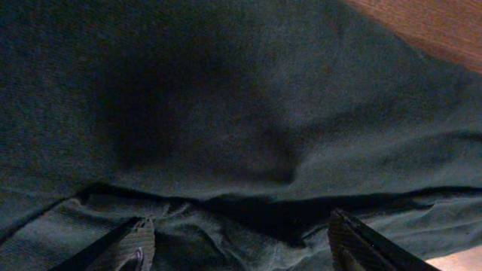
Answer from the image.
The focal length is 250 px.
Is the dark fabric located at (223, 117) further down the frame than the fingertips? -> No.
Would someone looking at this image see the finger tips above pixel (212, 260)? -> Yes.
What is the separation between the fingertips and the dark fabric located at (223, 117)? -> 41 mm.
